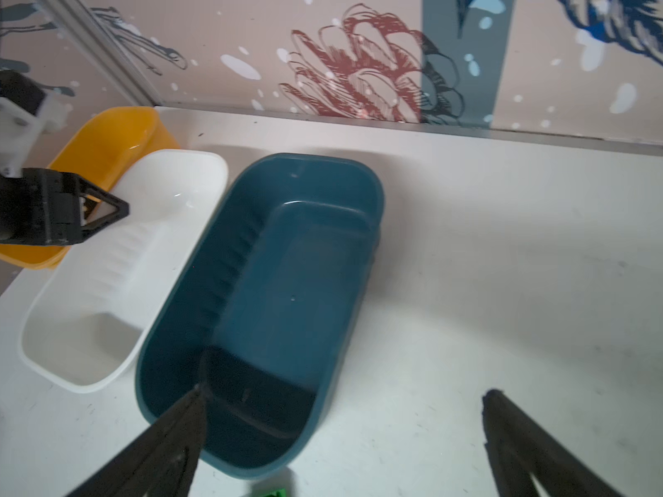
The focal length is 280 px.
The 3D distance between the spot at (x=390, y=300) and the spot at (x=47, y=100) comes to 37.7 cm.
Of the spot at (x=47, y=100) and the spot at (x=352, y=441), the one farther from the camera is the spot at (x=47, y=100).
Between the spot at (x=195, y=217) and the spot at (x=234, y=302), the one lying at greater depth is the spot at (x=195, y=217).
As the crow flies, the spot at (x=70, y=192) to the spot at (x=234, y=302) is 18.4 cm.
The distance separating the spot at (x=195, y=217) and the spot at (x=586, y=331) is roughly 43.5 cm.
